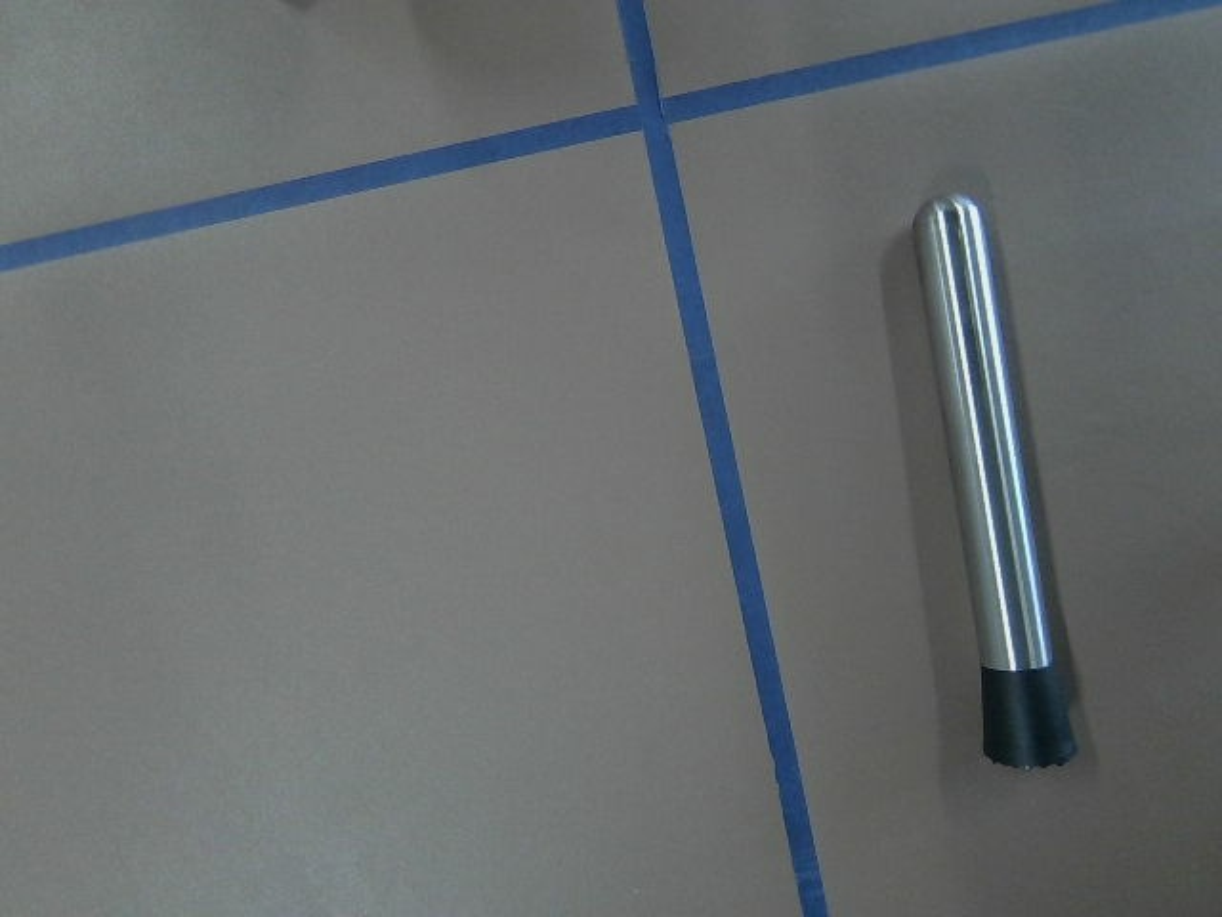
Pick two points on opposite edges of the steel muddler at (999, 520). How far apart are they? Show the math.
True size ≈ 21.1 cm
Edge pixels: (956, 195), (1033, 767)
Size in the image = √((1033 − 956)² + (767 − 195)²) = 577 px
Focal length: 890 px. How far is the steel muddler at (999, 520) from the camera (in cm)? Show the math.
Depth = focal length × true size / size in the image = 890 × 21.1 / 577 = 32.5 cm
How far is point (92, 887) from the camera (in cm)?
35.7
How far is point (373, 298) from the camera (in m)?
0.342
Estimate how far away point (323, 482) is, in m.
0.346
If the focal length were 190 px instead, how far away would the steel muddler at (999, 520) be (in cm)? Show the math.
Depth = focal length × true size / size in the image = 190 × 21.1 / 577 = 6.9 cm
